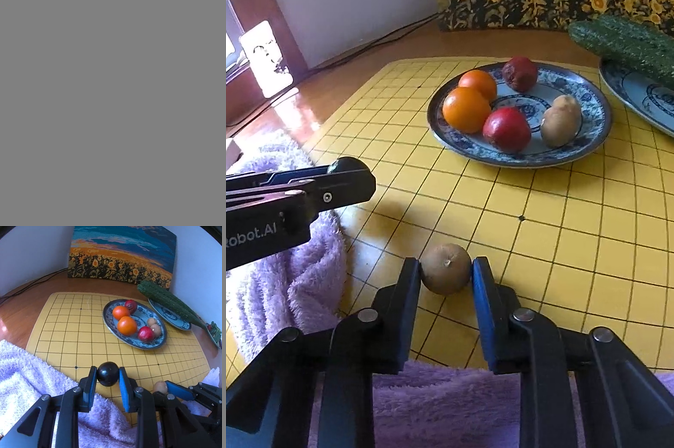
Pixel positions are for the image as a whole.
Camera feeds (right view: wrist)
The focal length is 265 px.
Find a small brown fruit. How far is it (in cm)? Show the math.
Location: (445, 268)
Opposite edges: (443, 243), (448, 295)
Apparent size = sqrt((448 - 443)^2 + (295 - 243)^2) = 52 px
True size ≈ 2.4 cm
Depth = focal length * true size / apparent size = 265 * 2.4 / 52 = 12.2 cm
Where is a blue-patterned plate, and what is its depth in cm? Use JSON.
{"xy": [593, 132], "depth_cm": 16.6}
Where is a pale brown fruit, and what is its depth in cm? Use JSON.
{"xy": [561, 121], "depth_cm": 15.4}
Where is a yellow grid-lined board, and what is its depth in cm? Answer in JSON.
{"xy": [597, 218], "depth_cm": 13.6}
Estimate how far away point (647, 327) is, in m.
0.09
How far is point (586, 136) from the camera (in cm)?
16.7
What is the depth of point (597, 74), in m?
0.23
